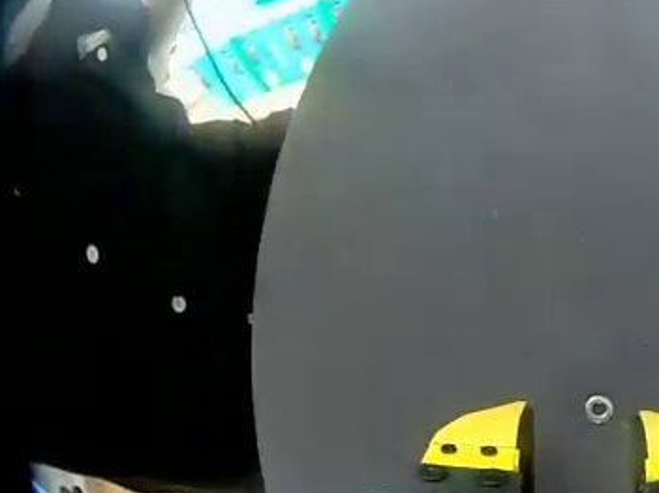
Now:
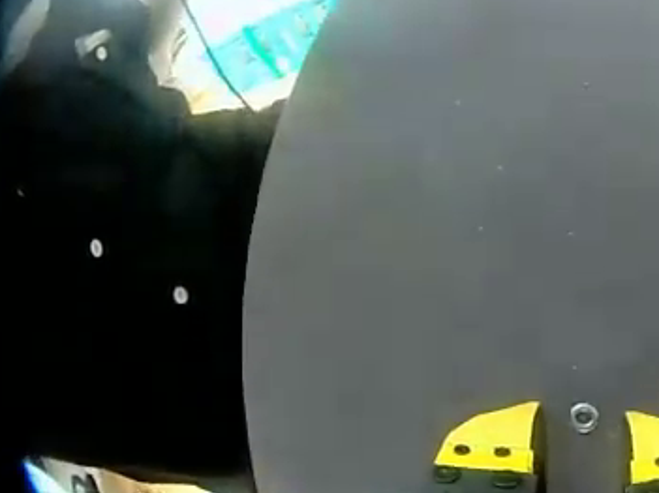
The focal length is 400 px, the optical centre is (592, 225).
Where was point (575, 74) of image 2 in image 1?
[576, 91]
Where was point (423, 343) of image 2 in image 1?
[436, 345]
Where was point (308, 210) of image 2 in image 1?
[318, 218]
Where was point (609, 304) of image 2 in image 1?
[614, 305]
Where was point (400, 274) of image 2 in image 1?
[413, 279]
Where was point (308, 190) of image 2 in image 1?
[317, 198]
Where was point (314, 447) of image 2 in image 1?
[325, 450]
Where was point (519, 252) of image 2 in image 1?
[528, 257]
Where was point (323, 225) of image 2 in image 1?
[334, 233]
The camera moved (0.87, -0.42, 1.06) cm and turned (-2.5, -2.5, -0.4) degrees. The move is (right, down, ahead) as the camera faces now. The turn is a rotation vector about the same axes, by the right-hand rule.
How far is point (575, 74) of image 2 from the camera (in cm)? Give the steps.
Match in image 1: (576, 91)
Lens distortion: too large to triangulate
Depth ≈ 17.6 cm
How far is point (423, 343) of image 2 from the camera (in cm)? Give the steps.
Match in image 1: (436, 345)
Lens distortion: too large to triangulate
Depth ≈ 13.2 cm
